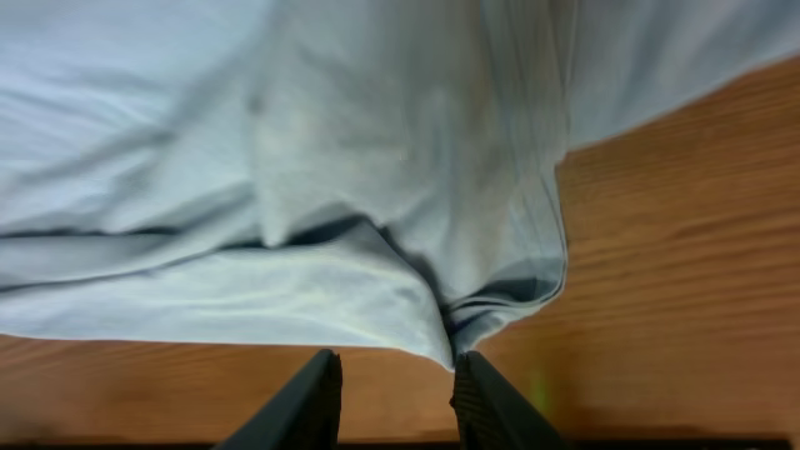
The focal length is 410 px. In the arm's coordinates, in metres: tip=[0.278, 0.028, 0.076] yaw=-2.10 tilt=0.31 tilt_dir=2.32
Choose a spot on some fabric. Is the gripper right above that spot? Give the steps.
Fabric: at (279, 158)
Spot straight below the gripper: (417, 168)
Gap right in the image ~ -0.056 m
Gap up in the image ~ 0.000 m
Image right, in the arm's axes = (cos(yaw), sin(yaw)) = (cos(-2.10), sin(-2.10)) = (-0.505, -0.863)
Image up, in the arm's axes = (-sin(yaw), cos(yaw)) = (0.863, -0.505)
Move = gap right * image right + gap up * image up = -0.056 * (-0.505, -0.863) + 0.000 * (0.863, -0.505) = (0.028, 0.048) m
Goal = tip + move = (0.278, 0.028) + (0.028, 0.048) = (0.306, 0.076) m
Distance to move = sqrt(0.028**2 + 0.048**2) = 0.056 m
Lined up (within 0.02 m)? 0.056 >= 0.02, so no
